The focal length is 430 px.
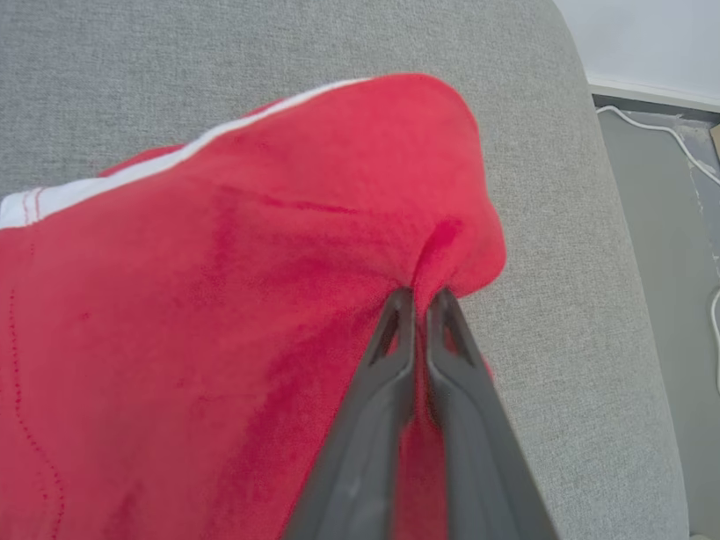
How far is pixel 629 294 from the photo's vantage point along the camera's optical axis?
0.847 ft

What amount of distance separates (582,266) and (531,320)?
0.057 meters

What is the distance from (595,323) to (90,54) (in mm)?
295

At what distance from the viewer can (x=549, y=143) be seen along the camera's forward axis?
27.4cm

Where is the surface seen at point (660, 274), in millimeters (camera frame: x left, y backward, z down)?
(-448, -580, 9)

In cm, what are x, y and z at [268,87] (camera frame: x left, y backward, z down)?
(4.6, -22.4, -9.2)

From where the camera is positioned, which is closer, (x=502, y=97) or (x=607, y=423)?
(x=607, y=423)

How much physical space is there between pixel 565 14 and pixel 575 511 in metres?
0.555

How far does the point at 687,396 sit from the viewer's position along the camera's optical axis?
54.2 cm

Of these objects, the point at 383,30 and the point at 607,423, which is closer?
the point at 607,423

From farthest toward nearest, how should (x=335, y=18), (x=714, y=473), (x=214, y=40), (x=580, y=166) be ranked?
(x=714, y=473) > (x=580, y=166) > (x=335, y=18) > (x=214, y=40)

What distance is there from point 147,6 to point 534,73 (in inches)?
9.48

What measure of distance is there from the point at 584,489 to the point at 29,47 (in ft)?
1.111

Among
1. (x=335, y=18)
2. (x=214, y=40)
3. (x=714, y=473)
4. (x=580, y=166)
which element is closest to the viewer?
(x=214, y=40)

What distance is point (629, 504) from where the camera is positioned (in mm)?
221

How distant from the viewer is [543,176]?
0.263m

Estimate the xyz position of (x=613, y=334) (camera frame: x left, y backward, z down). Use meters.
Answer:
(-0.155, -0.246, 0.041)

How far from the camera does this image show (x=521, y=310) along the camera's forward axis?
9.13 inches

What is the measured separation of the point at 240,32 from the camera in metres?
0.230

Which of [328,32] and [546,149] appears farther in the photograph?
[546,149]

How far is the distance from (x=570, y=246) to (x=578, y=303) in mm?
37

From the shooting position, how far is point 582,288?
24.8 centimetres

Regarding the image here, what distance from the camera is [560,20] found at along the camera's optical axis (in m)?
0.331
